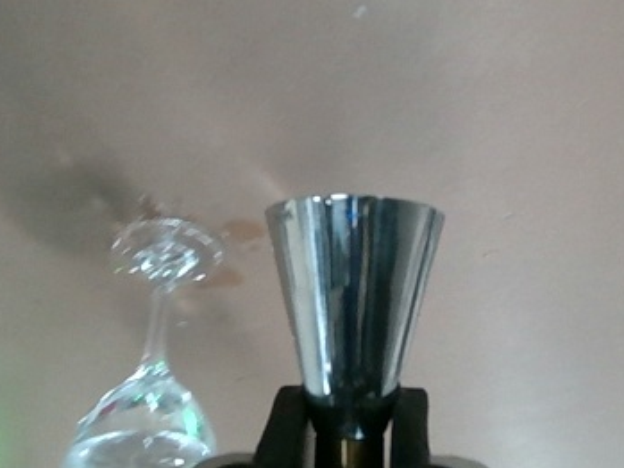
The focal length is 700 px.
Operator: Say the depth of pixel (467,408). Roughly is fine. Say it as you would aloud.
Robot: Twenty-seven inches
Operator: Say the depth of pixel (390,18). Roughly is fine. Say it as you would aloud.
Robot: Thirteen inches
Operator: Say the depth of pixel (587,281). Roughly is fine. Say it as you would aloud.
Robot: Twenty inches
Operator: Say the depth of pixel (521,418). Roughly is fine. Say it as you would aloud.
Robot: Twenty-eight inches
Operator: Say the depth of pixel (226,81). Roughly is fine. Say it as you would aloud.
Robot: Fourteen inches
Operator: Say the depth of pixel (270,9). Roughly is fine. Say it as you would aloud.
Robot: Thirteen inches
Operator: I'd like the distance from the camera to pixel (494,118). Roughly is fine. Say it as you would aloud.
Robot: Fifteen inches
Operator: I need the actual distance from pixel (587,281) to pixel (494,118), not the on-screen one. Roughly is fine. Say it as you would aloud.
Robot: Eight inches
